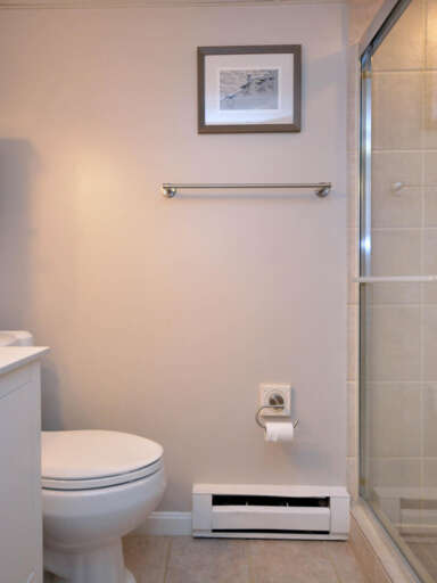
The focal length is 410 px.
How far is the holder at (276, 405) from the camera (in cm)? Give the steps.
Endpoints: (269, 397), (295, 428)
Actual size ≈ 15.9 cm
Apparent size = √((295 - 269)² + (428 - 397)²) = 40 px
Depth = focal length × actual size / apparent size = 410 × 15.9 / 40 = 163.0 cm
